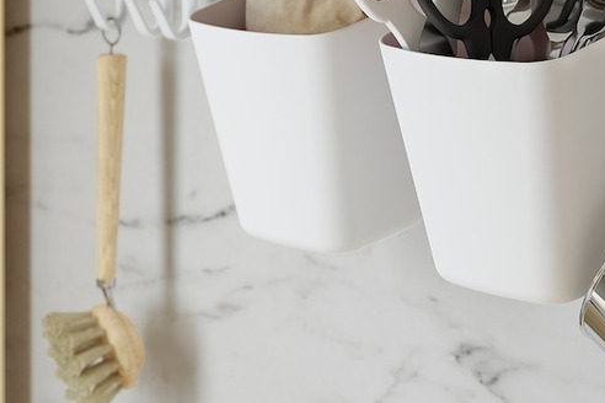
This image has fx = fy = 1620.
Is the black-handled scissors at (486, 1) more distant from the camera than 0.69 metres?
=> Yes.
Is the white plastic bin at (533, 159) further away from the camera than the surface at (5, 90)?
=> No.
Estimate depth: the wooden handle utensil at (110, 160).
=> 1.21 metres.
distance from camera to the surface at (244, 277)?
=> 1.21 metres.
